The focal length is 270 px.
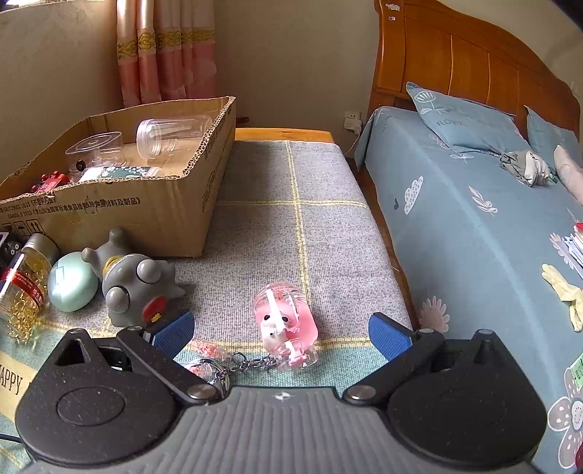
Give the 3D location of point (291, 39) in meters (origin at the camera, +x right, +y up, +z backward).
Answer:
(0.040, 0.986, -0.983)

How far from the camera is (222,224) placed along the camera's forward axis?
24.9 centimetres

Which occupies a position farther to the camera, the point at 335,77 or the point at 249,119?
the point at 249,119

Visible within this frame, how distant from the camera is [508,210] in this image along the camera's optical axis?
1.689ft

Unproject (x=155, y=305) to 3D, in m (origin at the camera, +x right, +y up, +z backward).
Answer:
(-0.082, -0.035, -0.160)

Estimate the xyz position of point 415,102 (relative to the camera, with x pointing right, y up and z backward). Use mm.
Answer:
(566, 635, -938)

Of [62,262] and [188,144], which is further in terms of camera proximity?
[188,144]

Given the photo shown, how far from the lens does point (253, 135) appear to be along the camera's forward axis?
1.324 ft

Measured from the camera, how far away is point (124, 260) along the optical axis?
0.515ft

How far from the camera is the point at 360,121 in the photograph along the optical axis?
1261 mm

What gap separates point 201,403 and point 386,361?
0.475 feet

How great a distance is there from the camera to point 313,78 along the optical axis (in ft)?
3.703

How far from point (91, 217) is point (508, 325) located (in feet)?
1.952

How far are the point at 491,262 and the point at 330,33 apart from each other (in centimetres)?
118.5

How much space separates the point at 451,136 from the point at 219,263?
3.155 ft

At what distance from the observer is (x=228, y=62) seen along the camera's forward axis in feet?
3.463

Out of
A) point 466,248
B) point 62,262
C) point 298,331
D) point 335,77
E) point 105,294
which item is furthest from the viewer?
point 335,77

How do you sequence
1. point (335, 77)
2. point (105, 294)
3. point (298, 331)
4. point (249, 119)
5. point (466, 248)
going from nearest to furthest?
point (298, 331)
point (105, 294)
point (466, 248)
point (335, 77)
point (249, 119)

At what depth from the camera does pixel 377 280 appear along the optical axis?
0.210 m

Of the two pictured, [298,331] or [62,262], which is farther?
[62,262]

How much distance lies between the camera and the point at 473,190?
0.564m

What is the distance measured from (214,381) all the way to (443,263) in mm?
610

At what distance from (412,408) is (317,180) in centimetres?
29.3
